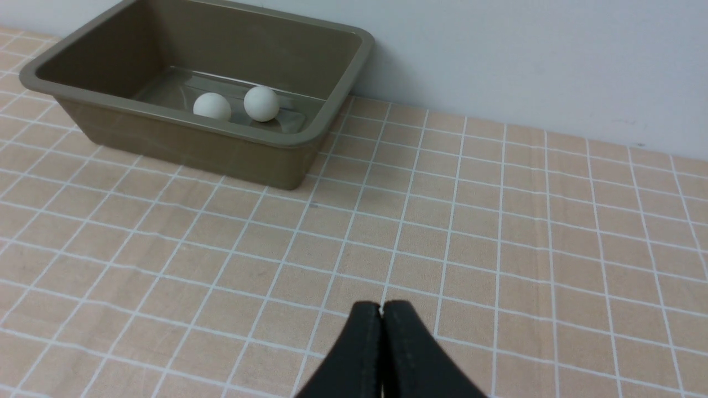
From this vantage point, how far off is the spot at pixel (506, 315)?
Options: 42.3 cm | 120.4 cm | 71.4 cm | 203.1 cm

42.3 cm

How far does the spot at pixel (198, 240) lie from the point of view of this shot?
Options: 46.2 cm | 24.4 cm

46.2 cm

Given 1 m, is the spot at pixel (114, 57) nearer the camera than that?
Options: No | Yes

Yes

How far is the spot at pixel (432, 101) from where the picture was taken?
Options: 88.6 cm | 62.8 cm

62.8 cm

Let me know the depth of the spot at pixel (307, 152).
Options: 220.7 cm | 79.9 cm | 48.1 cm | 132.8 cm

48.1 cm

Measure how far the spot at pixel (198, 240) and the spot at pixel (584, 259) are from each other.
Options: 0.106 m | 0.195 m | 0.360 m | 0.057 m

0.360 m

